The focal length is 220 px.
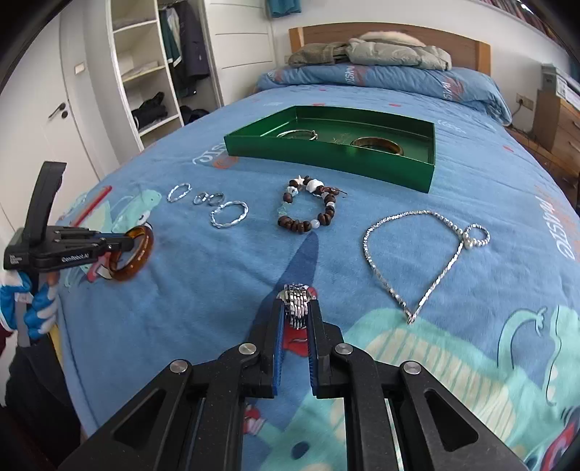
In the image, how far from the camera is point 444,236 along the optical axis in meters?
0.162

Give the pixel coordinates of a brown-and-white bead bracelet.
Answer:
(308, 210)

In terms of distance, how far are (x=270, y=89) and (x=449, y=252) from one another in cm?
143.9

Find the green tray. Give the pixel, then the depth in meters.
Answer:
(326, 159), 0.250 meters

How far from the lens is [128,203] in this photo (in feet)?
0.994

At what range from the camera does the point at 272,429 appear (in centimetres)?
9.1

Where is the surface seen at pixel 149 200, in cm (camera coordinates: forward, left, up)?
(28.4, 22.4, 7.1)

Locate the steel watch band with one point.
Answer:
(298,304)

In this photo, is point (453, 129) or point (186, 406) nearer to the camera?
point (186, 406)

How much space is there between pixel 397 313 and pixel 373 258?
0.152 ft

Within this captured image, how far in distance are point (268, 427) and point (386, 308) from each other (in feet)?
0.331

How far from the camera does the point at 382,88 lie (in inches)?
35.55

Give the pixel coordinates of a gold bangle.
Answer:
[376,144]

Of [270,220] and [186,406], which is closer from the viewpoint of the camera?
[186,406]

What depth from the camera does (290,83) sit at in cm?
111.9

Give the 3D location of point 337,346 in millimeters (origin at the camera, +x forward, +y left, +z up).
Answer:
(79, -16, -38)

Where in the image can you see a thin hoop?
(297,134)

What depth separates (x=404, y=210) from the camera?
7.46 inches

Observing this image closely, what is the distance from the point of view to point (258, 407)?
0.101m

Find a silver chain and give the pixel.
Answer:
(417, 254)

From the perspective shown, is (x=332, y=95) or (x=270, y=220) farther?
(x=332, y=95)

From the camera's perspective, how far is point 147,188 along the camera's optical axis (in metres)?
0.319

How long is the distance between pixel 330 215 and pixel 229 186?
14.1cm
